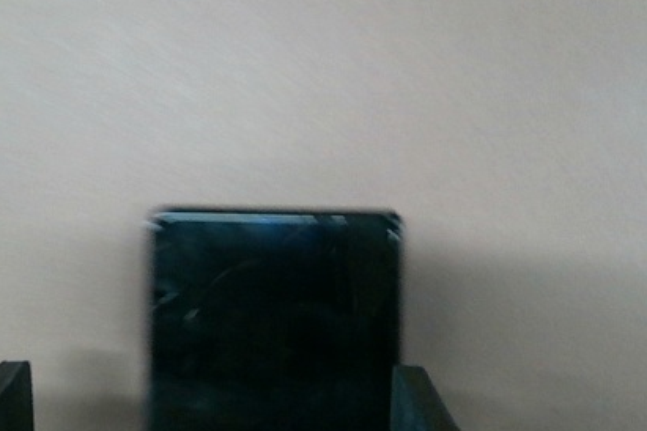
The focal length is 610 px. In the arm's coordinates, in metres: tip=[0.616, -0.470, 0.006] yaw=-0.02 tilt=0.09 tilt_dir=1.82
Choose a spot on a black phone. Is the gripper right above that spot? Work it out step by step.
Black phone: pixel (273, 313)
Spot straight below the gripper: (213, 377)
Gap right in the picture ≈ 0.017 m
Gap up in the picture ≈ 0.019 m
Picture right, in the arm's axes = (cos(yaw), sin(yaw)) = (cos(-0.02), sin(-0.02)) = (1.000, -0.020)
Picture up, in the arm's axes = (-sin(yaw), cos(yaw)) = (0.020, 1.000)
Move = gap right × picture right + gap up × picture up = 0.017 × (1.000, -0.020) + 0.019 × (0.020, 1.000) = (0.017, 0.019) m
Target = tip + move = (0.616, -0.470) + (0.017, 0.019) = (0.633, -0.451) m
Distance to move = √(0.017² + 0.019²) = 0.025 m
Lined up (within 0.02 m)? 0.025 ≥ 0.02, so no
